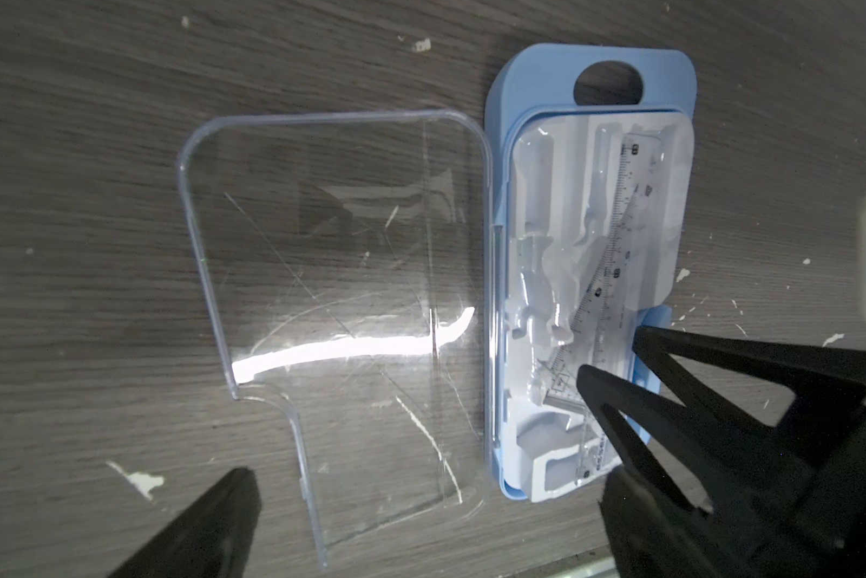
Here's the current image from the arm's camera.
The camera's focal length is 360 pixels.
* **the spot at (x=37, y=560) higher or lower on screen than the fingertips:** lower
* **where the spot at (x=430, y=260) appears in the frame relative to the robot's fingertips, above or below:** above
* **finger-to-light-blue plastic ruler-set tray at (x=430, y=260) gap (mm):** 83
